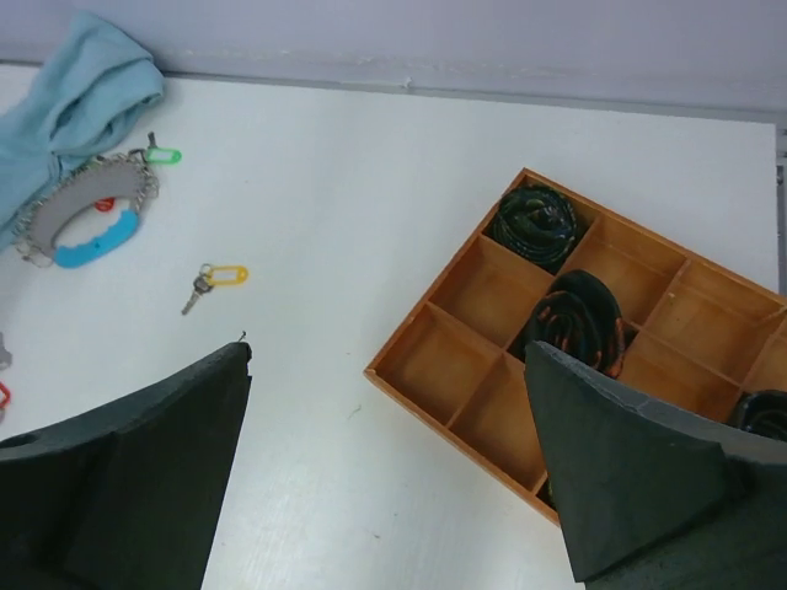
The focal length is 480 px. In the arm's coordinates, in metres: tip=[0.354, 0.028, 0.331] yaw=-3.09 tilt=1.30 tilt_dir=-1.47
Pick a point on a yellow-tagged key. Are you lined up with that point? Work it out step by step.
Yellow-tagged key: at (217, 275)
Where the gripper would land if lowered vertically: (447, 451)
Gap right in the picture ~ -0.253 m
Gap up in the picture ~ 0.195 m
Picture right, in the arm's axes = (cos(yaw), sin(yaw)) = (cos(-3.09), sin(-3.09)) = (-0.999, -0.052)
Picture up, in the arm's axes = (-sin(yaw), cos(yaw)) = (0.052, -0.999)
Move = gap right * picture right + gap up * picture up = -0.253 * (-0.999, -0.052) + 0.195 * (0.052, -0.999) = (0.263, -0.182) m
Target = tip + move = (0.354, 0.028) + (0.263, -0.182) = (0.617, -0.154) m
Length of the move = sqrt(0.263**2 + (-0.182)**2) = 0.320 m
Lined up (within 0.02 m)? 0.320 >= 0.02, so no
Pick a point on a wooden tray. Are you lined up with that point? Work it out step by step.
Wooden tray: at (706, 328)
Where the gripper would land if lowered vertically: (447, 451)
Gap right in the picture ~ 0.243 m
Gap up in the picture ~ 0.102 m
Picture right, in the arm's axes = (cos(yaw), sin(yaw)) = (cos(-3.09), sin(-3.09)) = (-0.999, -0.052)
Picture up, in the arm's axes = (-sin(yaw), cos(yaw)) = (0.052, -0.999)
Move = gap right * picture right + gap up * picture up = 0.243 * (-0.999, -0.052) + 0.102 * (0.052, -0.999) = (-0.237, -0.115) m
Target = tip + move = (0.354, 0.028) + (-0.237, -0.115) = (0.117, -0.087) m
Length of the move = sqrt((-0.237)**2 + (-0.115)**2) = 0.263 m
Lined up (within 0.02 m)? 0.263 >= 0.02, so no
